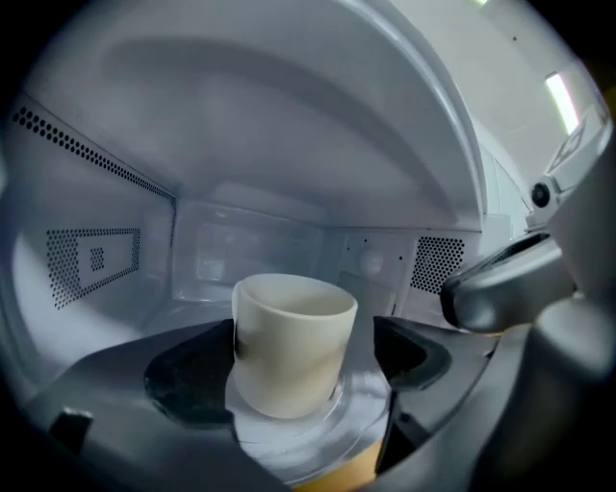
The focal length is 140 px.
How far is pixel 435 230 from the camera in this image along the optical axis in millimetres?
124

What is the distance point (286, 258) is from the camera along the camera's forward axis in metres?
0.287

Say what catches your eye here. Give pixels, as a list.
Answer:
- cup (292, 341)
- glass turntable (362, 408)

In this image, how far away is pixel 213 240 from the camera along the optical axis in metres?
0.228

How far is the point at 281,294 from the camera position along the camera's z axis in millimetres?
118

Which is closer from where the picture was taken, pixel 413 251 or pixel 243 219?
pixel 413 251

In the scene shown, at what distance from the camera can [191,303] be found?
0.690ft

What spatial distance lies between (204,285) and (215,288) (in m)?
0.020

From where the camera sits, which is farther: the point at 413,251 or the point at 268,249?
the point at 268,249

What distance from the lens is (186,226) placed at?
20.4 cm

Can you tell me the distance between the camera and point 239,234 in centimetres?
24.6

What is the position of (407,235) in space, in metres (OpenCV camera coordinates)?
(0.118, -0.013, 0.153)

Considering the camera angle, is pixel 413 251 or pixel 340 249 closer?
pixel 413 251

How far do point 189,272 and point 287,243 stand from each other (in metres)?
0.191

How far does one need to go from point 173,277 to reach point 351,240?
316 millimetres

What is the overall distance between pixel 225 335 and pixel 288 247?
0.212 metres

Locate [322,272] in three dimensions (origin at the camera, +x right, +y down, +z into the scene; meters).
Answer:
(0.031, 0.052, 0.292)

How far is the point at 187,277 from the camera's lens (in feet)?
0.699
